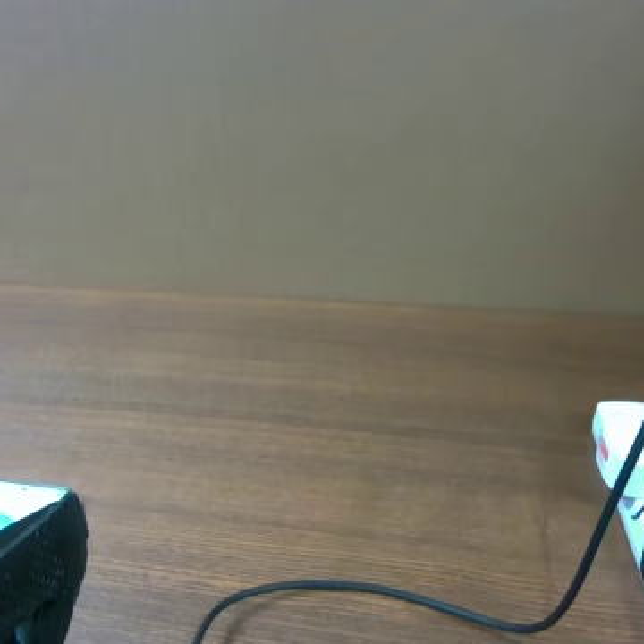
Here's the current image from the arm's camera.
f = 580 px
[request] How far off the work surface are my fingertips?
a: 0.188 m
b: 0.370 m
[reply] a
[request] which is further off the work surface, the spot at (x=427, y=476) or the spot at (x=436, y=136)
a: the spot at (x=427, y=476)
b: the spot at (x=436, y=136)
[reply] b
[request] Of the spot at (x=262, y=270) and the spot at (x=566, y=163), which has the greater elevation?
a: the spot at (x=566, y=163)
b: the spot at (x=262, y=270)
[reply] a
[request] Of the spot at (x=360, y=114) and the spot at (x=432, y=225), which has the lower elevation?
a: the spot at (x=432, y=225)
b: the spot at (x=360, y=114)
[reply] a
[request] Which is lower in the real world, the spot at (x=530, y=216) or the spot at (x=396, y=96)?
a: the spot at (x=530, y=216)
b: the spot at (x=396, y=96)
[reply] a
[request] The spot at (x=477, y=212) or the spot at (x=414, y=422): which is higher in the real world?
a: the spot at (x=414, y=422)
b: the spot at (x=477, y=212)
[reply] b
